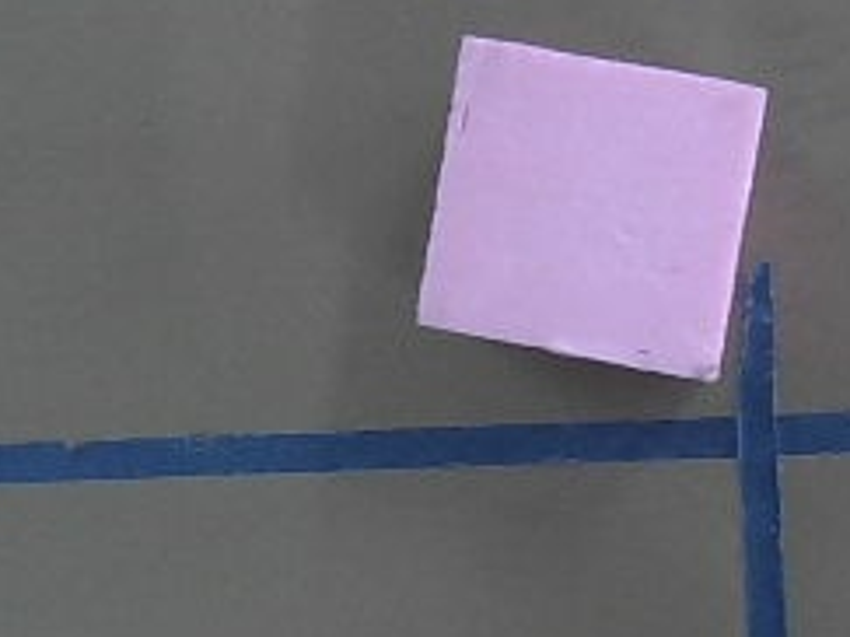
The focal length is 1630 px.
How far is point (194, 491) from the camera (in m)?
0.39
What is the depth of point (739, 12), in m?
0.38
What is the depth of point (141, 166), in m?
0.39
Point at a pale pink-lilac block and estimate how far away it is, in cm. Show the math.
Pixel: (592, 208)
Edges: (438, 183), (738, 233)
Apparent size = sqrt((738 - 438)^2 + (233 - 183)^2) = 304 px
Actual size ≈ 6.2 cm
Depth = focal length * actual size / apparent size = 1630 * 6.2 / 304 = 33.2 cm
